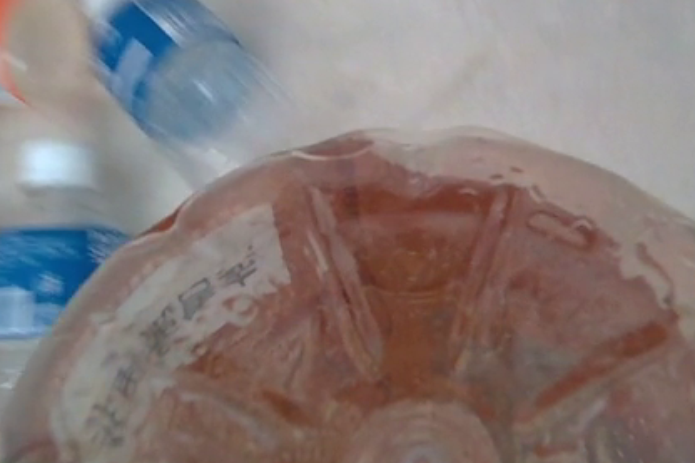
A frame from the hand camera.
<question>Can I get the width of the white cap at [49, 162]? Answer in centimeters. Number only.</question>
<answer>2.2</answer>
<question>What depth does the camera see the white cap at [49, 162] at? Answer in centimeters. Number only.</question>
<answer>30.4</answer>
